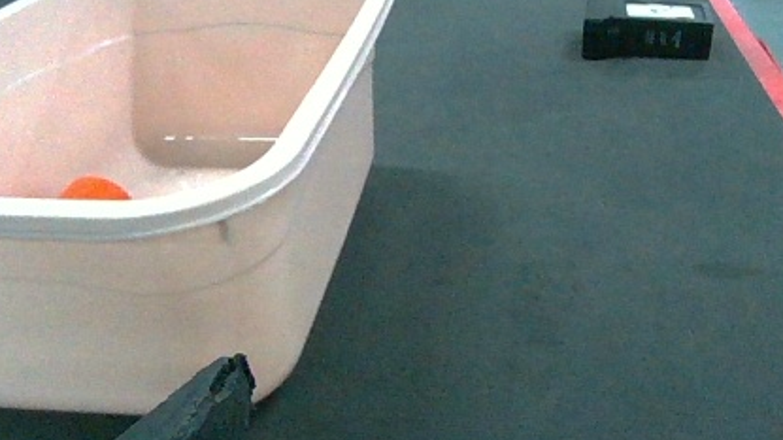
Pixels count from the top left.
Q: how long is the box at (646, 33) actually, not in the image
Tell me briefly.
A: I make the box at (646, 33) about 5.6 inches.
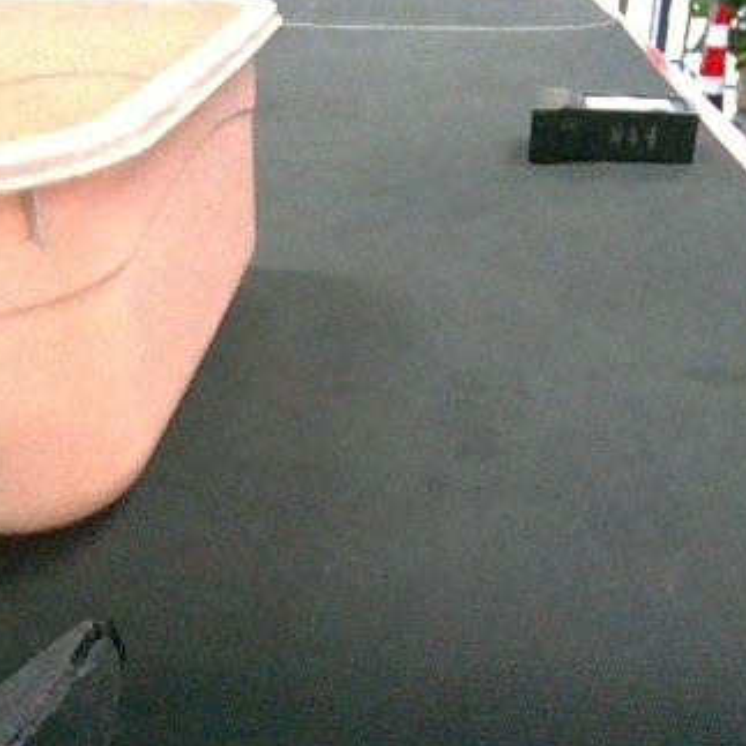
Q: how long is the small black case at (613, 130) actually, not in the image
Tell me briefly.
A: I make the small black case at (613, 130) about 5.6 inches.
